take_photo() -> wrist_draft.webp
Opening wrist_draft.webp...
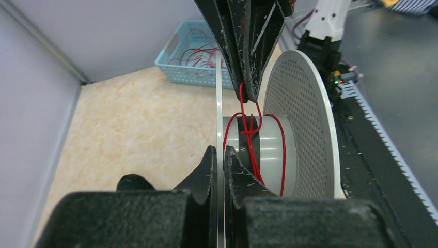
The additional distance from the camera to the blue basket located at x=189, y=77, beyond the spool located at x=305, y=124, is 0.481 metres.
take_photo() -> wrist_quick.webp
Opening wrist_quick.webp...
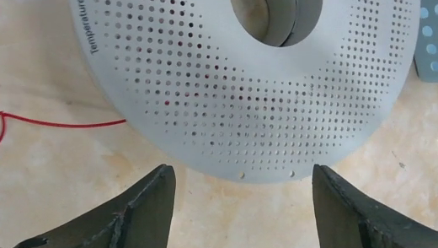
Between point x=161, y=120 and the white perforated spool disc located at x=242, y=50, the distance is 0.053 metres.
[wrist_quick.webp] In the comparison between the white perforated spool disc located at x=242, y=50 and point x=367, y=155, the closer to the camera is the white perforated spool disc located at x=242, y=50.
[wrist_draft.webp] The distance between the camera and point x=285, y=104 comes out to 0.209 metres.
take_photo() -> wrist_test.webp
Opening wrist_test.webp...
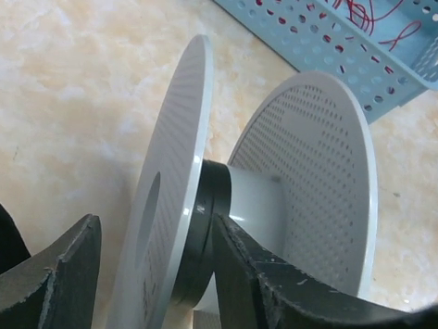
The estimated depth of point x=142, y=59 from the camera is 0.385 metres.
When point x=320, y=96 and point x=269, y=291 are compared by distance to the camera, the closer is point x=269, y=291.
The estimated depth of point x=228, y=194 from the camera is 0.193 metres.
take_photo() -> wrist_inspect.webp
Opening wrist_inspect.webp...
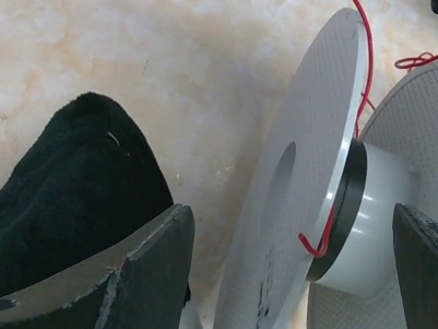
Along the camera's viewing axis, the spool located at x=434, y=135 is 0.221 metres out.
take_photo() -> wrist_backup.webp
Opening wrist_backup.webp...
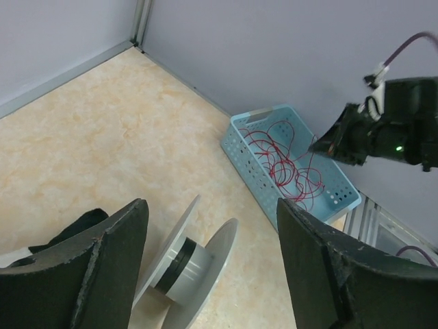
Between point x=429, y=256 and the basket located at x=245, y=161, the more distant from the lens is point x=429, y=256.
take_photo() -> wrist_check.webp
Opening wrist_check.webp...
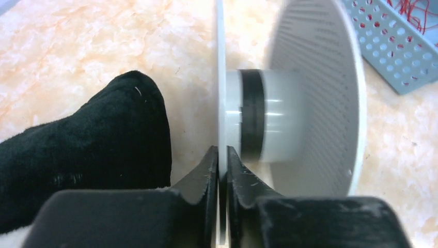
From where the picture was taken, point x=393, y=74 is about 0.333 metres away.
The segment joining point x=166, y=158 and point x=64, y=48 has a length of 0.252 metres.
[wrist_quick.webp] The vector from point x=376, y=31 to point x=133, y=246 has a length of 0.182 metres.
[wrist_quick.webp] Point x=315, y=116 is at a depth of 0.198 metres.
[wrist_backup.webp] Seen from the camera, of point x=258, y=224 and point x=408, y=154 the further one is point x=258, y=224.
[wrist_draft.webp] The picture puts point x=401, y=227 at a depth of 0.380 metres.
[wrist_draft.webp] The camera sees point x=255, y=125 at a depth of 0.195 metres.
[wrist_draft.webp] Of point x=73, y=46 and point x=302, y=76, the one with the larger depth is point x=73, y=46.
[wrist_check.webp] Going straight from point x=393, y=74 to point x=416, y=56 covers 0.044 metres.
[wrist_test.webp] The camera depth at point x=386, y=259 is 0.384 metres.
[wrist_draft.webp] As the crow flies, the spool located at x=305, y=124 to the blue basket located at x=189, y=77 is 0.526 metres.
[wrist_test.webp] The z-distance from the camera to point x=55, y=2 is 0.377 metres.
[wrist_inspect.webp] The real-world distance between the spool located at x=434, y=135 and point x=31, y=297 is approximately 0.197 metres.
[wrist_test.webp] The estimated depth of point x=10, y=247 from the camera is 0.208 metres.
